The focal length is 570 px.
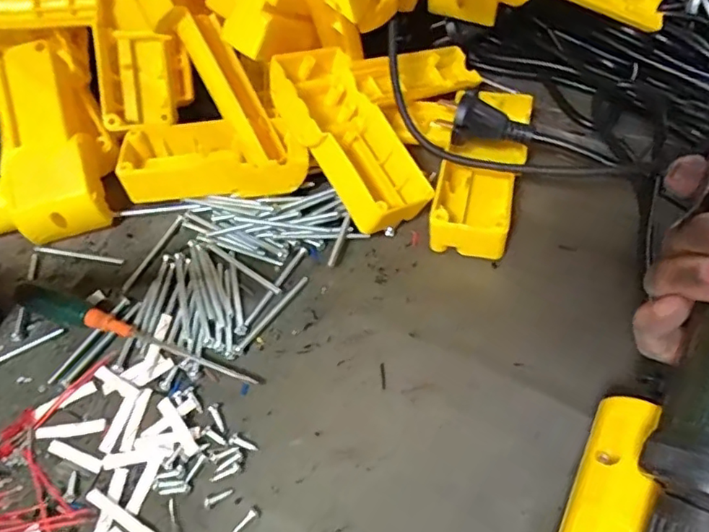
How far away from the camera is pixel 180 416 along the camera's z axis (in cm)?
27.4

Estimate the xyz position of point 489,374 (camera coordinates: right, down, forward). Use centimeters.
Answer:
(6.7, 5.4, 28.1)

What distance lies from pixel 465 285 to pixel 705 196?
0.134 metres

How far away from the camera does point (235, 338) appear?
0.976 ft

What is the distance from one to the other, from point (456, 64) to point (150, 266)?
24.5 cm

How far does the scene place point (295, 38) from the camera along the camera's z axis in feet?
1.140

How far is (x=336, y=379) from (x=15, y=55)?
0.269 m

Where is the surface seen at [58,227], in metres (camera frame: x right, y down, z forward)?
(-0.174, -0.023, 0.332)

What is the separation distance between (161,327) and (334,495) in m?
0.127

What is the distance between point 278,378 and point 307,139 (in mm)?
136

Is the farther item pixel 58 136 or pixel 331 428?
pixel 58 136

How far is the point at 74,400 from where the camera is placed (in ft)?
0.942

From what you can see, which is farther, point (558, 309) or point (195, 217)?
point (195, 217)

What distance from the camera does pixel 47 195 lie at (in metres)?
0.323

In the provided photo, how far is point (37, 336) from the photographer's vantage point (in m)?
0.312

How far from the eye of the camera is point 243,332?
0.986 ft

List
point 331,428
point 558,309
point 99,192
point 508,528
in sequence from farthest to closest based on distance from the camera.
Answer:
point 99,192, point 558,309, point 331,428, point 508,528

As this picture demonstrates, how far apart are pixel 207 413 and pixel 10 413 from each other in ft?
0.337

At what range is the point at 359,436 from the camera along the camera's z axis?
26.8cm

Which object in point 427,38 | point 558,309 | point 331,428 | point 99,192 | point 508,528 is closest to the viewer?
point 508,528

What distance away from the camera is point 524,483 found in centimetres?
25.2

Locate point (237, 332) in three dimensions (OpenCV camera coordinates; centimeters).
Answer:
(-6.2, 3.5, 30.0)

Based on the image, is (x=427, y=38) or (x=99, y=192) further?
(x=427, y=38)
